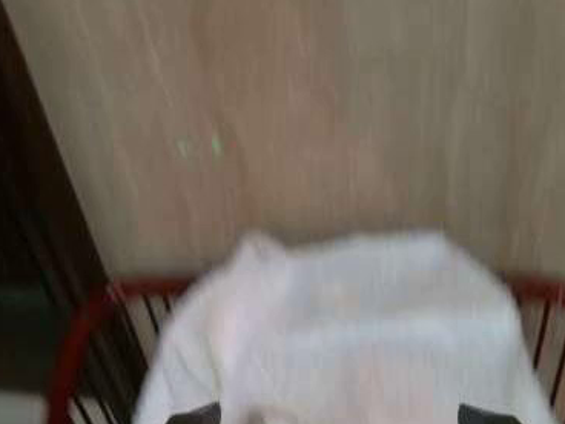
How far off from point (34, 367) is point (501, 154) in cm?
68.4

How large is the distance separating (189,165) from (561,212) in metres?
0.261

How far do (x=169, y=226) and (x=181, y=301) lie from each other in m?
0.051

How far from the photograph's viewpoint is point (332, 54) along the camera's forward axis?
30.3 centimetres

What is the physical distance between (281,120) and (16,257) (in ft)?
1.463

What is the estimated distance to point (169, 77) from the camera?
33.4 cm

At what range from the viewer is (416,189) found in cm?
33.6

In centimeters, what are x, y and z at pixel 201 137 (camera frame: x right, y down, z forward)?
(-5.5, -3.8, 35.2)

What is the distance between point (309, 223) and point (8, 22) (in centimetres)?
22.8

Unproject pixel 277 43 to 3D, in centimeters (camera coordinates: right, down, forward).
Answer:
(-0.3, -7.7, 30.8)

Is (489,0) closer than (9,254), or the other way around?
(489,0)

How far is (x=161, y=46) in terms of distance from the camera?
1.066 ft

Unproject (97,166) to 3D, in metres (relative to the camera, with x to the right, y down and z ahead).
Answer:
(-0.139, -0.025, 0.383)

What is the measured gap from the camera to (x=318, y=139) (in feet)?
1.095

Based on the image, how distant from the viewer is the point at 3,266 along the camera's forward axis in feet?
2.091

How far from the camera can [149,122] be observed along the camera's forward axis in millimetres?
354

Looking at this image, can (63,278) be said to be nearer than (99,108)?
No

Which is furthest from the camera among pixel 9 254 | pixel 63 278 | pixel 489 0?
pixel 9 254

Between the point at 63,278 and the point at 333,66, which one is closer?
the point at 333,66

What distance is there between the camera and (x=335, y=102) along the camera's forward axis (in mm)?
318

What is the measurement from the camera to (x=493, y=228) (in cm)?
33.9

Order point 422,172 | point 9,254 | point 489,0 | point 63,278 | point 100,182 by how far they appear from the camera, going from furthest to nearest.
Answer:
point 9,254 > point 63,278 > point 100,182 > point 422,172 > point 489,0

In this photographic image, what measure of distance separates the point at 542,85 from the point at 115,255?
344 mm
